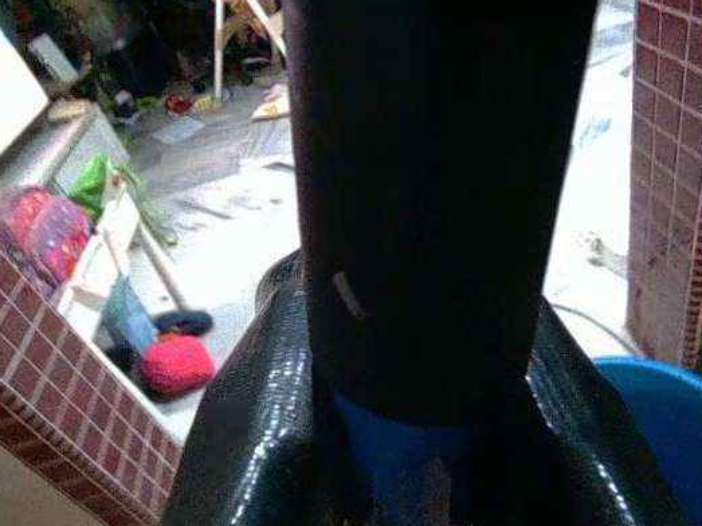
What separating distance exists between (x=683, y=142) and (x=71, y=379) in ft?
2.866

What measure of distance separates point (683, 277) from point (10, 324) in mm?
901

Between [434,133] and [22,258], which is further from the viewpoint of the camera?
[22,258]

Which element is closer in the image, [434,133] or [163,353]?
[434,133]

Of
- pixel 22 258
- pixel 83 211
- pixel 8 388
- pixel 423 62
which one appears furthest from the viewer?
pixel 83 211

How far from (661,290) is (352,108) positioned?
0.903 m

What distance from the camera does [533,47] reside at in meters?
0.051

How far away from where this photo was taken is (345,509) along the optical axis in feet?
0.223

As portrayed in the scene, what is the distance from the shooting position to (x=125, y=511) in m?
0.858

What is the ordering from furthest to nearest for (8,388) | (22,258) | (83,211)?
(83,211)
(22,258)
(8,388)

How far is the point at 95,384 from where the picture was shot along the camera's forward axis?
86.1 centimetres

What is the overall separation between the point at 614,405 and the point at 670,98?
692 mm

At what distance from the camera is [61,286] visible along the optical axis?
943mm

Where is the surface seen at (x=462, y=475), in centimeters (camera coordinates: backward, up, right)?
(-6.5, -2.5, 1.3)

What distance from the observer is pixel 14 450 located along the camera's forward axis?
0.739m

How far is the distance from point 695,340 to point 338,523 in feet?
2.916

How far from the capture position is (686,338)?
2.614 feet

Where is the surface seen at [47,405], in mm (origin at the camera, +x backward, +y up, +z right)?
(-744, -192, -408)

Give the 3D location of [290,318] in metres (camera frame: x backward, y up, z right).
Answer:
(-0.068, -0.007, -0.007)

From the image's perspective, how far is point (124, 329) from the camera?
1254mm

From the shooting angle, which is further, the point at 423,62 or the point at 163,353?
the point at 163,353

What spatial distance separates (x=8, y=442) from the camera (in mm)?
727

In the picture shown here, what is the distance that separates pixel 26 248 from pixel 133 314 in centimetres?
42.4
